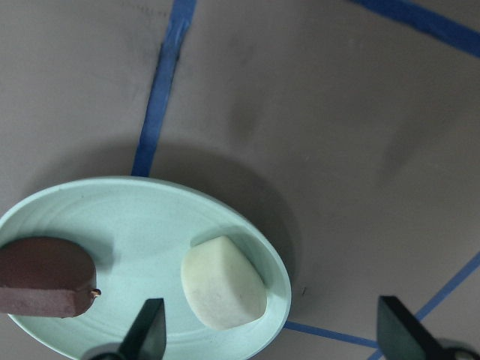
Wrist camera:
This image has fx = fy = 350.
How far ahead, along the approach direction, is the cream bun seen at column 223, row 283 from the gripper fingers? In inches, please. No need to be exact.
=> Still 2 in.
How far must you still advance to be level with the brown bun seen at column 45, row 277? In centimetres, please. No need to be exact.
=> Close to 4 cm.
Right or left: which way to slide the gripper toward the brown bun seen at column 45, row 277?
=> Left.
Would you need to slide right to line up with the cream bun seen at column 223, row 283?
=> no
